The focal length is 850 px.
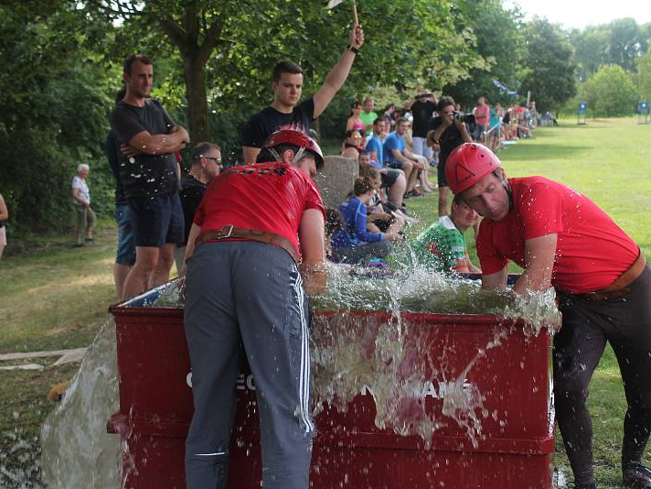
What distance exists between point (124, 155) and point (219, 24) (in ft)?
19.6

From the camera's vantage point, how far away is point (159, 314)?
382 centimetres

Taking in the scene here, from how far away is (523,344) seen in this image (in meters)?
3.52

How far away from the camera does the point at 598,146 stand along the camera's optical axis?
38.0 m

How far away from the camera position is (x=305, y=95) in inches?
649

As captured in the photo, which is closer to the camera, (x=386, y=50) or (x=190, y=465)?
(x=190, y=465)

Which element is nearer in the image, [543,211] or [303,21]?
[543,211]

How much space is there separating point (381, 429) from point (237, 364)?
0.70 m

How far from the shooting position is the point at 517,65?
55.6 meters

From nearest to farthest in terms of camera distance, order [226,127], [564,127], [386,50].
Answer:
1. [386,50]
2. [226,127]
3. [564,127]

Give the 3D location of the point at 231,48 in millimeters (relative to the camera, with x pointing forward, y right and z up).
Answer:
(14113, -1551, 3248)

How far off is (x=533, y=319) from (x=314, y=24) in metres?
8.30

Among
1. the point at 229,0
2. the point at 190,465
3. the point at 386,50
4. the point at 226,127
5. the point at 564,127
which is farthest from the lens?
the point at 564,127

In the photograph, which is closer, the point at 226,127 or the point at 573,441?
the point at 573,441

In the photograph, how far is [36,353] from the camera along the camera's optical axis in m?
8.06

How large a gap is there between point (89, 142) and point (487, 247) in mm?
16369

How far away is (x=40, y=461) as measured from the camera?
522cm

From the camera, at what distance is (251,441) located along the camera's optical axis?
388cm

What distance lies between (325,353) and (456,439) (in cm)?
68

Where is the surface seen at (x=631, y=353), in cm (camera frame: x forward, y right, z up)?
(430, 156, -55)

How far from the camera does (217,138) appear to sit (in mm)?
25258

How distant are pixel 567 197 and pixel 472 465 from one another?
136cm

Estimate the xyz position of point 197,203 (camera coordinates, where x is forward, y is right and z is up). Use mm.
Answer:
(7500, -1121, 358)
